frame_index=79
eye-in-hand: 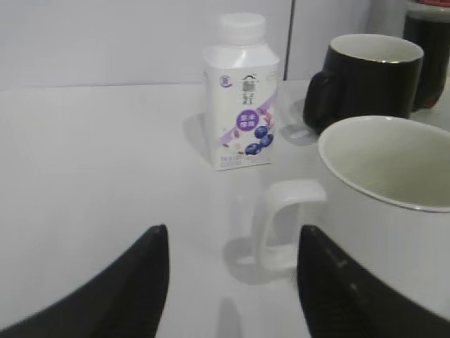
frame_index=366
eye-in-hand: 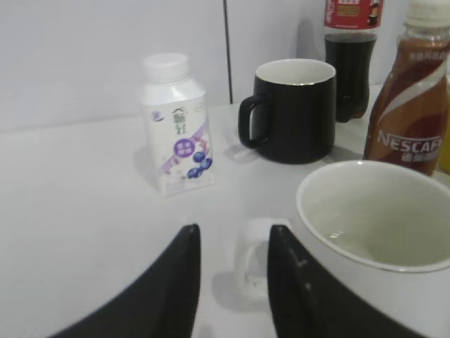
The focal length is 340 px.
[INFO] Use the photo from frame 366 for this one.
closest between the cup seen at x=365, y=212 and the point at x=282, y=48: the cup seen at x=365, y=212
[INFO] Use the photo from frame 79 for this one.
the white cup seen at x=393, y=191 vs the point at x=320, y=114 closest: the white cup seen at x=393, y=191
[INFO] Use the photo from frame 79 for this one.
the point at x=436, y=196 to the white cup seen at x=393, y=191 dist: 3 centimeters
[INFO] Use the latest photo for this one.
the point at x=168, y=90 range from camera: 29 centimeters
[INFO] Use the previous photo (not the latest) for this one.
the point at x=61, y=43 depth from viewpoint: 42 centimeters
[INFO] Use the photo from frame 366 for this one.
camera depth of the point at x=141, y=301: 7 centimeters
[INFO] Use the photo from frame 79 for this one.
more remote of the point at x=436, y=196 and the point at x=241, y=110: the point at x=241, y=110
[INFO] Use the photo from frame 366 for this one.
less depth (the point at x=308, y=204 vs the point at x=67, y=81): the point at x=308, y=204
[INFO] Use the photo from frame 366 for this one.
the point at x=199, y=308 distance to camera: 22 centimeters
